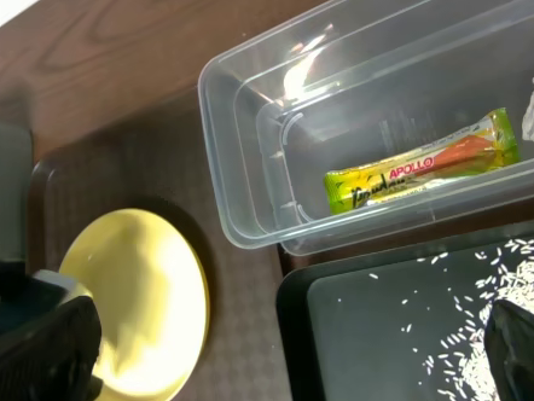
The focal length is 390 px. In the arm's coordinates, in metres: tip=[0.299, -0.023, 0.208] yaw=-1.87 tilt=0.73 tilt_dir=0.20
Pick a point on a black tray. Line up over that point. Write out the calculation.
Black tray: pixel (357, 367)
Spot straight below the gripper: (402, 289)
Error right in the image ~ -0.035 m
Error up in the image ~ -0.058 m
Image right, in the arm's axes = (cos(yaw), sin(yaw)) = (cos(-1.87), sin(-1.87)) = (-0.295, -0.956)
Image up, in the arm's axes = (-sin(yaw), cos(yaw)) = (0.956, -0.295)
Move = error right * image right + error up * image up = -0.035 * (-0.295, -0.956) + (-0.058) * (0.956, -0.295) = (-0.045, 0.051) m
Goal = tip + move = (0.299, -0.023) + (-0.045, 0.051) = (0.254, 0.028) m
Distance to move = sqrt((-0.045)**2 + 0.051**2) = 0.068 m
Lined up to begin with (within 0.02 m)? 0.068 >= 0.02, so no
